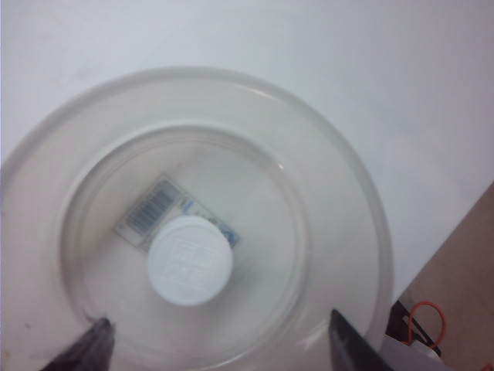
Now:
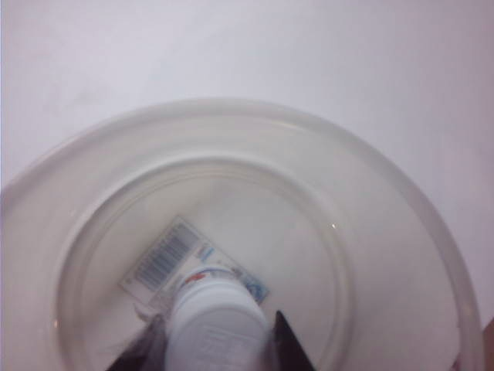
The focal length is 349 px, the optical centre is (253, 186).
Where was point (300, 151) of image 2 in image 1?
[266, 121]
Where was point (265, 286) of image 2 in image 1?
[237, 233]
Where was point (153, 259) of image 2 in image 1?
[141, 209]
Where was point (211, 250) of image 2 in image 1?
[191, 202]
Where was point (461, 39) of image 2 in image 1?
[403, 31]
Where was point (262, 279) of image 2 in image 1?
[234, 228]
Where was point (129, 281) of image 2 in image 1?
[122, 227]
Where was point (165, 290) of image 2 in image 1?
[152, 234]
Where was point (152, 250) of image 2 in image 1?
[141, 201]
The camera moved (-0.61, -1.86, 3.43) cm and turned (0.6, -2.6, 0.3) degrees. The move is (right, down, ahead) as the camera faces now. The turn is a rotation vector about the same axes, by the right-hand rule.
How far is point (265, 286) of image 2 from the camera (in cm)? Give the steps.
Same point in image 1: (237, 233)
Lens distortion: small
Corrected for the turn = (237, 233) rotated by (-0.6, 2.6, -0.3) degrees = (253, 237)
Disparity in y = 237 - 286 = -49 px
Pixels from centre = 237 - 186 = 51 px
Depth = (focal length · move down - pixels from centre · move ahead) / disparity = (349 · (-1.86) - 51 · 3.43) / (-49) = (-649.14 - 174.93) / (-49) = -824.07 / (-49) = 16.8 cm
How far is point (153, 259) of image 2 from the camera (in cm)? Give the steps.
Same point in image 1: (141, 209)
Lens distortion: small
Corrected for the turn = (141, 209) rotated by (-0.6, 2.6, -0.3) degrees = (158, 213)
Disparity in y = 213 - 259 = -46 px
Pixels from centre = 213 - 186 = 27 px
Depth = (focal length · move down - pixels from centre · move ahead) / disparity = (349 · (-1.86) - 27 · 3.43) / (-46) = (-649.14 - 92.61) / (-46) = -741.75 / (-46) = 16.1 cm
